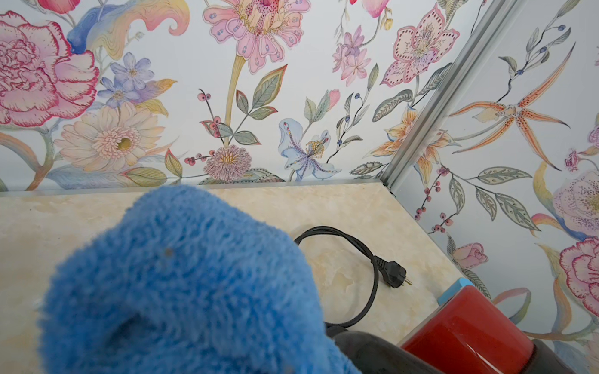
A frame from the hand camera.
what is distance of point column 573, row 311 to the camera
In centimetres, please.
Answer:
roughly 54.3cm
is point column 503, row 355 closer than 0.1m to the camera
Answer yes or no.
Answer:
no
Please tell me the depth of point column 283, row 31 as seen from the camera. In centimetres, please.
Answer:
roughly 42.2cm
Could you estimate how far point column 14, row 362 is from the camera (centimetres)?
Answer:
roughly 25.2cm
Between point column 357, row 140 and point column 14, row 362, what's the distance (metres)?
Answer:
roughly 0.628m
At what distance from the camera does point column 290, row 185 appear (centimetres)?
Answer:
roughly 63.5cm
